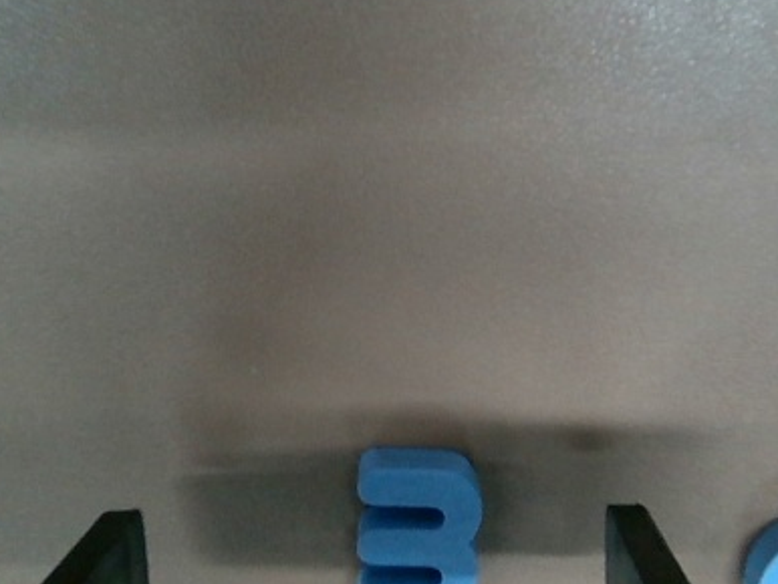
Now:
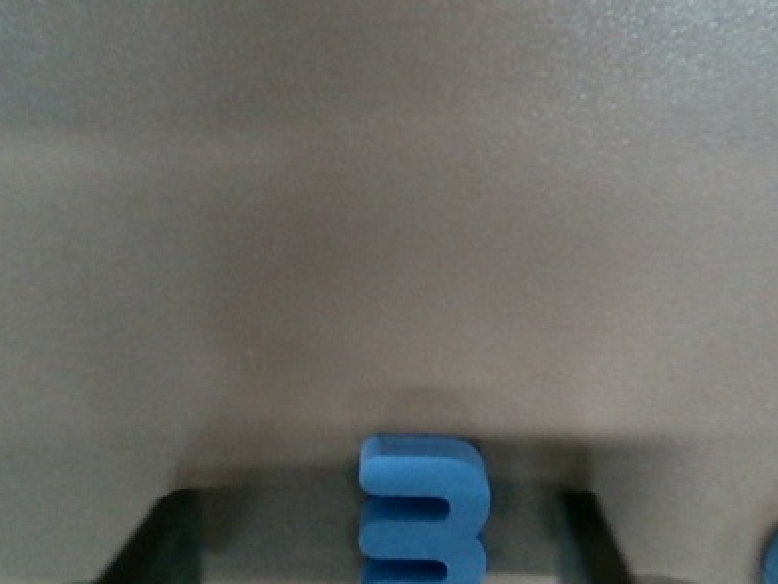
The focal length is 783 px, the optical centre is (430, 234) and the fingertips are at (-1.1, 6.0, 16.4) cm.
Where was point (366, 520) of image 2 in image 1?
[364, 528]
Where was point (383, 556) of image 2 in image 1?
[380, 563]
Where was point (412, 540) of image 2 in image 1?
[407, 548]
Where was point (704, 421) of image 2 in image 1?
[685, 435]
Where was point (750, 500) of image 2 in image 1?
[730, 510]
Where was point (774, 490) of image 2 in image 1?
[753, 500]
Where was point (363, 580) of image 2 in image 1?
out of view
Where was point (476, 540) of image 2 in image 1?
[469, 548]
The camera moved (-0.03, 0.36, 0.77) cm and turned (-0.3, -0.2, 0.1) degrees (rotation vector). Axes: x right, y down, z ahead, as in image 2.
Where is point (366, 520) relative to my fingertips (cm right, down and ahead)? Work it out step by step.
Same point in image 1: (364, 528)
Lens distortion: small
Corrected for the turn = (364, 528) rotated by (0.3, 0.2, -0.1) degrees = (367, 523)
Parallax in y = 523 - 520 = 3 px, too small to triangulate
Depth by eye ≈ 14.3 cm
Right of the camera = (x - centre x) * depth / focal length = (366 - 430) * 14.3 / 783 = -1.2 cm
Down from the camera = (y - centre y) * depth / focal length = (520 - 234) * 14.3 / 783 = 5.2 cm
From the fingertips = (right, down, depth) - fingertips = (-1.2, 5.2, 14.3) - (-1.1, 6.0, 16.4) = (-0.1, -0.8, -2.1) cm
Between the fingers? yes
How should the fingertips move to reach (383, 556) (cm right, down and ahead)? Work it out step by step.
Same point in image 1: (380, 563)
Lens distortion: small
Corrected for the turn = (380, 563) rotated by (0.3, 0.2, -0.1) degrees = (383, 558)
Parallax in y = 558 - 556 = 2 px, too small to triangulate
Depth by eye ≈ 14.5 cm
Right of the camera = (x - centre x) * depth / focal length = (383 - 430) * 14.5 / 783 = -0.9 cm
Down from the camera = (y - centre y) * depth / focal length = (556 - 234) * 14.5 / 783 = 6.0 cm
From the fingertips = (right, down, depth) - fingertips = (-0.9, 6.0, 14.5) - (-1.1, 6.0, 16.4) = (0.2, 0.0, -1.9) cm
Between the fingers? yes
